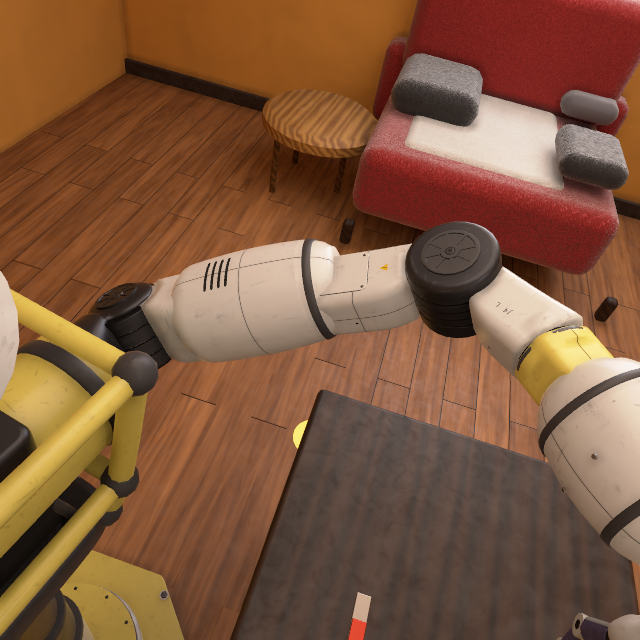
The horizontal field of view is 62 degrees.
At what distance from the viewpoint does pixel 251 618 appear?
88.8cm

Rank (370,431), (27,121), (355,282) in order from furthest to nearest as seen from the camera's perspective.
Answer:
1. (27,121)
2. (370,431)
3. (355,282)

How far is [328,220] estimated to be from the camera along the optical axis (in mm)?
2917

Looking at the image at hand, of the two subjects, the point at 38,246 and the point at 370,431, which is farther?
the point at 38,246

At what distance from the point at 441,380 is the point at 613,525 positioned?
181.1cm

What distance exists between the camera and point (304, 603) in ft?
3.007

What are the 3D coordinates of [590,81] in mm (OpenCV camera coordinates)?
(1425, -1256, 2783)

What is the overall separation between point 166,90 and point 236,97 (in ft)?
1.621

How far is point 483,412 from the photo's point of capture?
7.096 ft

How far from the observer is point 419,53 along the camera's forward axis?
291.5 cm

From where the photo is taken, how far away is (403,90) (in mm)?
2587

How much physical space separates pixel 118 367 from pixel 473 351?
2004 millimetres

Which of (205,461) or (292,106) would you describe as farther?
(292,106)

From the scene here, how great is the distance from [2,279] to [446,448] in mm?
1031

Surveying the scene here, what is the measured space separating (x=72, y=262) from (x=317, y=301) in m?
2.021

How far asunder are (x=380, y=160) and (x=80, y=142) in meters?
1.820

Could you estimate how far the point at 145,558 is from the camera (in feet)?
5.178

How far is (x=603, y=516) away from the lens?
1.530ft

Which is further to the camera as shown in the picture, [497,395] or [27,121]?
[27,121]

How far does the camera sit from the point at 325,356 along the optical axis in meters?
2.235

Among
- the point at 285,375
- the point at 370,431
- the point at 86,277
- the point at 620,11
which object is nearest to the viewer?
the point at 370,431

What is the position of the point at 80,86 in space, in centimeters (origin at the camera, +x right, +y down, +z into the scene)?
(-151.1, -147.3, 333.4)

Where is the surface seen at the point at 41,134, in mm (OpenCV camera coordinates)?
(-1608, -1071, 3052)
